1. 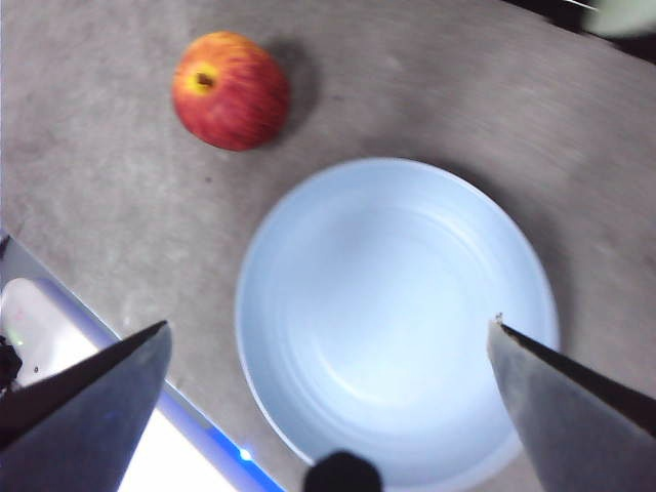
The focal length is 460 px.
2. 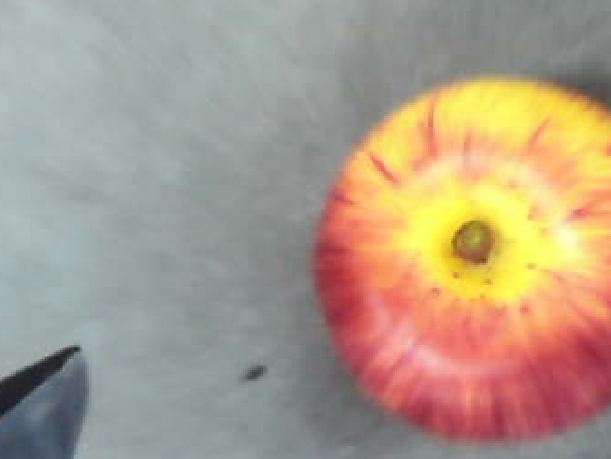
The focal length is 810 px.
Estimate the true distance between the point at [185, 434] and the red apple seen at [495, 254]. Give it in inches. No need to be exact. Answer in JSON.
{"answer_in": 4}
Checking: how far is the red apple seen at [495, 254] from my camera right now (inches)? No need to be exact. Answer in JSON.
{"answer_in": 6}
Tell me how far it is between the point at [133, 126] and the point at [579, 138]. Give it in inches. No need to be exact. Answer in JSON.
{"answer_in": 5}
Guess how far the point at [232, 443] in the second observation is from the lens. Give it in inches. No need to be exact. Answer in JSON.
{"answer_in": 8}
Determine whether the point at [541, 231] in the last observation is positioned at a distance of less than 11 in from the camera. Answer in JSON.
{"answer": true}
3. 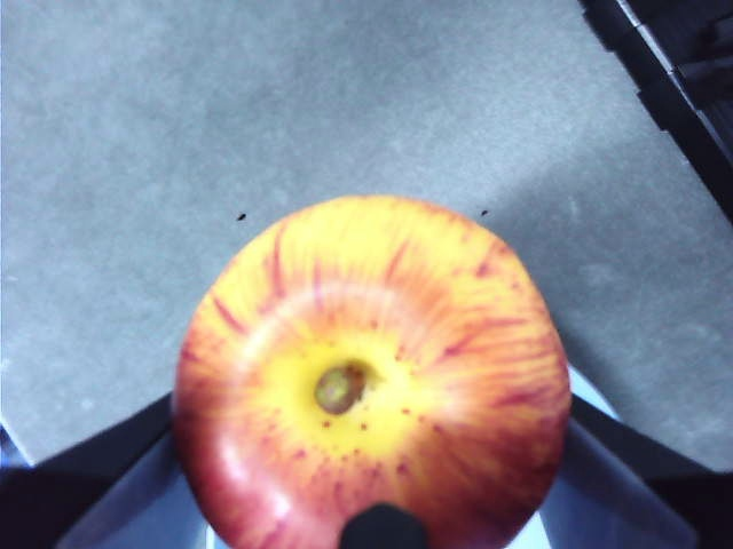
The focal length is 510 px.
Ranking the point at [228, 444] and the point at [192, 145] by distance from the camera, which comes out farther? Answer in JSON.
{"answer": "point at [192, 145]"}
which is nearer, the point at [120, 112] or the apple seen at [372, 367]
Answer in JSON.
{"answer": "apple seen at [372, 367]"}
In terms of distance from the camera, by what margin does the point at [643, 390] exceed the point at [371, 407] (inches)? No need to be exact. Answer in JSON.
{"answer_in": 7}
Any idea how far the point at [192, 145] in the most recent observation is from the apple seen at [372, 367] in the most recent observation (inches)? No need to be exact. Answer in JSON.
{"answer_in": 8}
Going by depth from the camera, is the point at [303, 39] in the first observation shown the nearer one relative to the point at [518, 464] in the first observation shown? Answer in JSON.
{"answer": false}
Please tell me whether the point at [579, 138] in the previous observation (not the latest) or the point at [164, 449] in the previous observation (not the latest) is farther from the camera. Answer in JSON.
{"answer": "point at [164, 449] in the previous observation (not the latest)"}
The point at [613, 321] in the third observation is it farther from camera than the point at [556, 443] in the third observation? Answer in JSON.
{"answer": true}
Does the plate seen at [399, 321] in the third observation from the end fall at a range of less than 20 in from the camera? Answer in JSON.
{"answer": true}
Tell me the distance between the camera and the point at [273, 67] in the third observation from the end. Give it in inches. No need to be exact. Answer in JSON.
{"answer_in": 12}
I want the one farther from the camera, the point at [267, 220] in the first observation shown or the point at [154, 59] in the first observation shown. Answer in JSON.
{"answer": "point at [154, 59] in the first observation shown"}
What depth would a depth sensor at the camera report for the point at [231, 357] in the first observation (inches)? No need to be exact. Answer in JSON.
{"answer_in": 14}
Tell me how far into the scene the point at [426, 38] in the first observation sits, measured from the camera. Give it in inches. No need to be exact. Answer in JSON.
{"answer_in": 12}
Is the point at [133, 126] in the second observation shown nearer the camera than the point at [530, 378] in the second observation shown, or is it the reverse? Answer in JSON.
{"answer": "point at [530, 378] in the second observation shown"}
